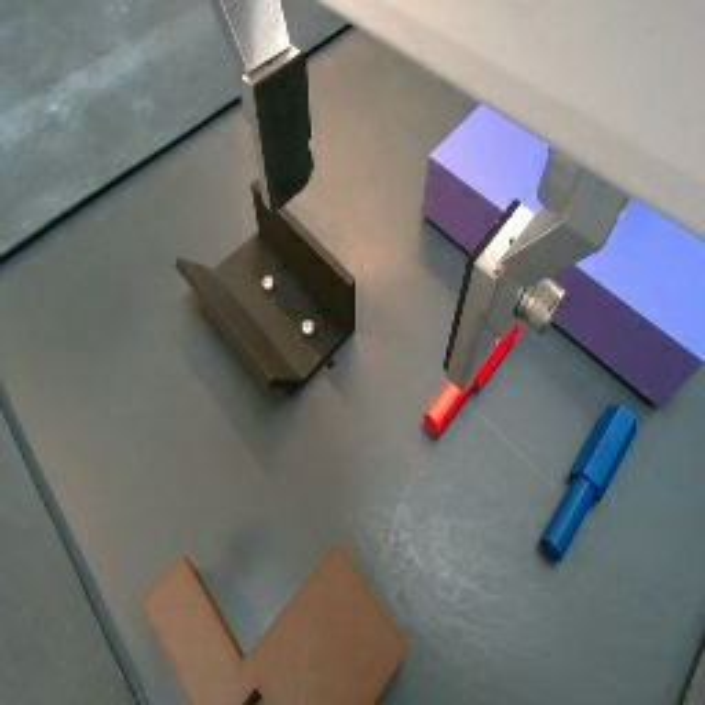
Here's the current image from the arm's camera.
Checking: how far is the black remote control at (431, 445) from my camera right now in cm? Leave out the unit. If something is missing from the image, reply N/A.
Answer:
N/A
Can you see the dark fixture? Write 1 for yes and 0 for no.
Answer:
1
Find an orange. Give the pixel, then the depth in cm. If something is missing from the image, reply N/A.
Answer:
N/A
